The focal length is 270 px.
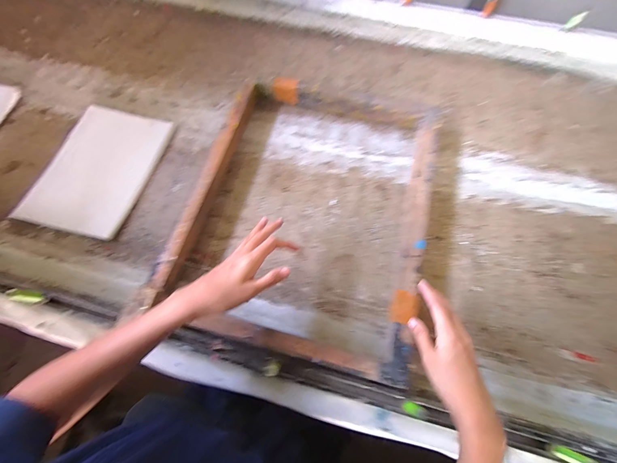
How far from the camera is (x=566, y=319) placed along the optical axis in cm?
43.4

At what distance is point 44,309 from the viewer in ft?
1.41

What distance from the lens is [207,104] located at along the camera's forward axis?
59.1 cm

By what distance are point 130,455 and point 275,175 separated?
1.921 ft

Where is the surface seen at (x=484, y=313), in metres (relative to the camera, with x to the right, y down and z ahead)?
(0.288, 0.134, 0.438)

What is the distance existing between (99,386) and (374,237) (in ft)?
1.38

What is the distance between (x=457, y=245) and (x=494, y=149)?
236 millimetres

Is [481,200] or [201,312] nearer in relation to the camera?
[201,312]

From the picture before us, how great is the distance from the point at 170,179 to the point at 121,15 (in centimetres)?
52.6

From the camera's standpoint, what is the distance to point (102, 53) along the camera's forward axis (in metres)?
0.64

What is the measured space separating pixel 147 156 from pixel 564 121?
0.88 m

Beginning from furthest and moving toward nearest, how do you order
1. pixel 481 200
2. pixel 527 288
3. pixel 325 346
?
1. pixel 481 200
2. pixel 527 288
3. pixel 325 346

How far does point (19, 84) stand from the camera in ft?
2.01

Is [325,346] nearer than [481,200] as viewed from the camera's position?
Yes

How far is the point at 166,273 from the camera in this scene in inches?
16.15

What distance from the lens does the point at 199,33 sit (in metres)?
0.67

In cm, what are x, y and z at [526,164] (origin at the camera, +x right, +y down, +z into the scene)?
(43.8, -13.5, 53.8)

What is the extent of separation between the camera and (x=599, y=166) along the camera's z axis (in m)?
0.54

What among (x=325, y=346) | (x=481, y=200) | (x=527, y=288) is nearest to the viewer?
(x=325, y=346)

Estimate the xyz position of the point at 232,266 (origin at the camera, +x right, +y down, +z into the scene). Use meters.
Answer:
(-0.090, 0.042, 0.316)

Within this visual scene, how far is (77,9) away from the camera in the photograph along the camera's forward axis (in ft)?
2.25

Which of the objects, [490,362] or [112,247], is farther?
[112,247]

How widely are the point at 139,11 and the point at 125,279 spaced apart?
0.71 m
